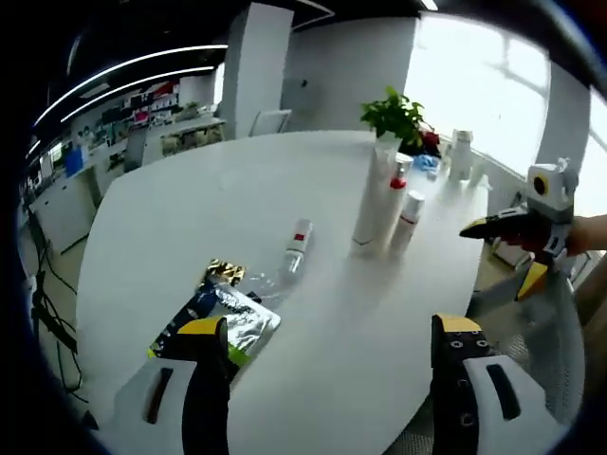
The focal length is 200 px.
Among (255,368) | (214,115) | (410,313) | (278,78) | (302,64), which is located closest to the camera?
(255,368)

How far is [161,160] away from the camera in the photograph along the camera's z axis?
26.28 inches

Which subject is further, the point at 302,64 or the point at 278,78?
the point at 302,64

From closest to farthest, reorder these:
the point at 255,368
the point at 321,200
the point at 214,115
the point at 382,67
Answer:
the point at 255,368, the point at 321,200, the point at 382,67, the point at 214,115

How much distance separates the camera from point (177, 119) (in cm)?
269.7

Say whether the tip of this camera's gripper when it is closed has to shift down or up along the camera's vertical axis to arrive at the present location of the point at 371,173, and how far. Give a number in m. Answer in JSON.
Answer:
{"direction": "up", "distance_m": 0.124}

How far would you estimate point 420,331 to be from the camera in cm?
22.8

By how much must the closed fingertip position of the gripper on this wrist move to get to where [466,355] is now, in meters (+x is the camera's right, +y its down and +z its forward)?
(0.065, 0.003, -0.066)

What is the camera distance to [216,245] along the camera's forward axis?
31.4 centimetres

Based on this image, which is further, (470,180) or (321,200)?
(470,180)

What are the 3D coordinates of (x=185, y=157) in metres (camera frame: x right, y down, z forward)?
(-0.609, -0.331, 0.686)

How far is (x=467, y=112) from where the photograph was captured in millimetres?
1466

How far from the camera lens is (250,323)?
8.39 inches

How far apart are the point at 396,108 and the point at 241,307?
42.72 inches

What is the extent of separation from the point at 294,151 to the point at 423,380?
859mm

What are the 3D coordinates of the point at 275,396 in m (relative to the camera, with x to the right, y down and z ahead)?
(-0.049, 0.168, 0.151)

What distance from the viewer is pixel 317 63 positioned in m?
2.265

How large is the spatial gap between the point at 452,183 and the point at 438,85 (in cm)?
174.2

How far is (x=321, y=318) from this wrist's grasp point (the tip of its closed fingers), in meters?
0.126

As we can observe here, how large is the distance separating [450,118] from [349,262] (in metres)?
2.318

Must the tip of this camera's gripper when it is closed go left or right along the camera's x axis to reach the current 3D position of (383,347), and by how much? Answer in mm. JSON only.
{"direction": "right", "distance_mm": 76}

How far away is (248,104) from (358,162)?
2.261 m

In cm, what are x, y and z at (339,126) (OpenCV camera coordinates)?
(22.5, -152.9, 259.9)

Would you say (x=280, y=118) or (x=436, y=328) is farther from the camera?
(x=280, y=118)

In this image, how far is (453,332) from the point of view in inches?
3.07

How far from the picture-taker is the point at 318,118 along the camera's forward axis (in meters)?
2.733

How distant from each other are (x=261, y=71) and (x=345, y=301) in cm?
287.2
